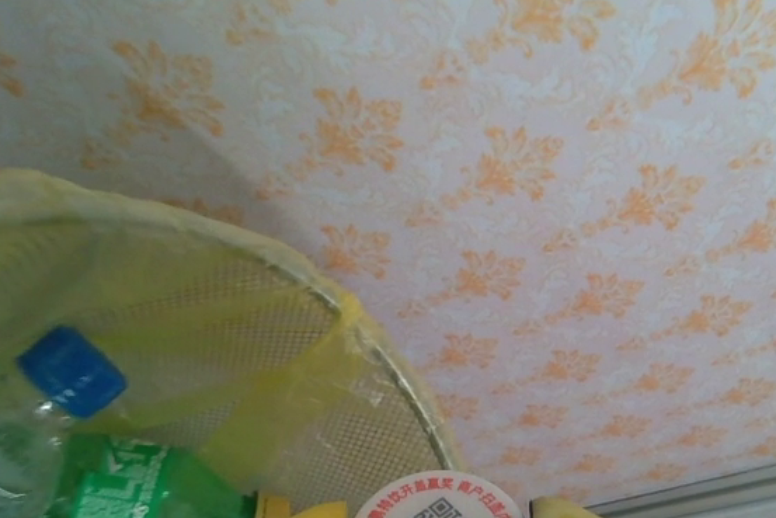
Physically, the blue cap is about 32 millimetres in length.
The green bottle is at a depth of 232 millimetres.
